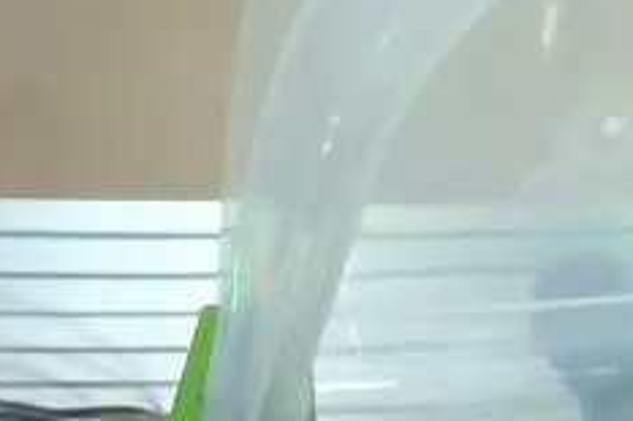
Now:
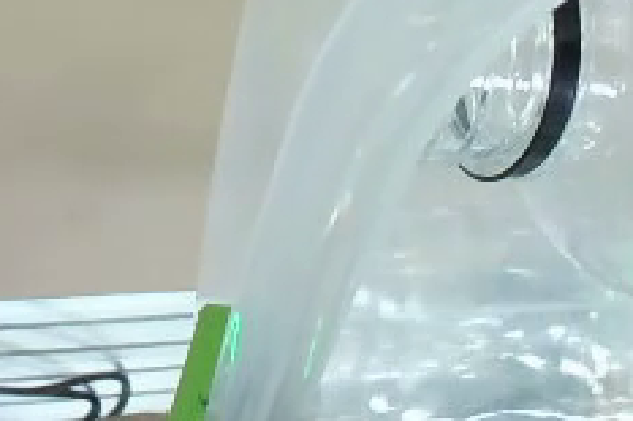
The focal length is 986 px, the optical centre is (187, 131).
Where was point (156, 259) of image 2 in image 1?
[114, 156]
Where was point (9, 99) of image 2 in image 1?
out of view
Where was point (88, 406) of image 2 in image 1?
out of view
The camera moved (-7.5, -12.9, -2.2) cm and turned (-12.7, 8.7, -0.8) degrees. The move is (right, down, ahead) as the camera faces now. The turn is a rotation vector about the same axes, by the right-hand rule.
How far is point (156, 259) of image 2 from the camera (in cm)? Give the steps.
Same point in image 1: (114, 156)
Lens distortion: small
With the camera's turn undone = (114, 156) rotated by (12.7, -8.7, 0.8) degrees = (-42, -70)
Disparity in y = -70 - 259 = -329 px
Pixels from centre = -70 - 131 = -201 px
Depth = (focal length * move down - pixels from centre * move ahead) / disparity = (986 * (-12.9) - (-201) * (-2.2)) / (-329) = (-12719.4 - 442.2) / (-329) = -13161.6 / (-329) = 40.0 cm
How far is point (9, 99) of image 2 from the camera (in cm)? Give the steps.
Same point in image 1: out of view, so can't triangulate
Depth: about 32.9 cm
